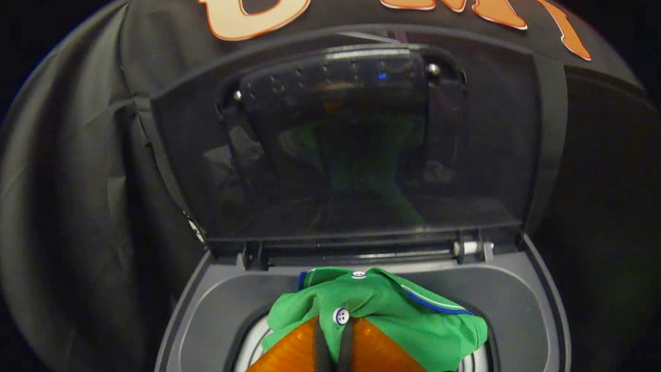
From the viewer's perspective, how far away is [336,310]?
12.0 centimetres

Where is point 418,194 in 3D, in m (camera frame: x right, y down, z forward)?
(0.080, 0.008, 0.206)

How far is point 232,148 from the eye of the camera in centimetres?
21.2

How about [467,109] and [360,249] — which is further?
[360,249]

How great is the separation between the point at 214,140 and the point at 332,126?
11.5 centimetres

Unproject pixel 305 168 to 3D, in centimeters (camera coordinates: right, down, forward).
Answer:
(-2.3, -1.8, 21.1)

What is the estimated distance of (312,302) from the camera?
13.9cm

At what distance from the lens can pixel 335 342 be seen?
0.311 ft

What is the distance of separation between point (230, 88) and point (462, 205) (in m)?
0.250

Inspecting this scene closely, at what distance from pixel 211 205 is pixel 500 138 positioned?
30.3 cm

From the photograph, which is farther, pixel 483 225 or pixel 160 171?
pixel 160 171

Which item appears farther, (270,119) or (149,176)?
(149,176)

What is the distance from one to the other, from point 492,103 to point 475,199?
0.106m

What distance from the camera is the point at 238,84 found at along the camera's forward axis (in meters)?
0.185

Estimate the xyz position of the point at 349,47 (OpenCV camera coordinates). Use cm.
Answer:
(1.4, -13.3, 16.3)

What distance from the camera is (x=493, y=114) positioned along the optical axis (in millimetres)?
164

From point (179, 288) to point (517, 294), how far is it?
2.876ft

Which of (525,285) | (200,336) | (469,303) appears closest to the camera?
(525,285)

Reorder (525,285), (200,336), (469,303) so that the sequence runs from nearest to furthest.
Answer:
1. (525,285)
2. (200,336)
3. (469,303)

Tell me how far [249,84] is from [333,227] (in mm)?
177

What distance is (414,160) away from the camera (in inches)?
7.67

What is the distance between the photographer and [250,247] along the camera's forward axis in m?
0.248

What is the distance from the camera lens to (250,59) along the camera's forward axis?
174 mm
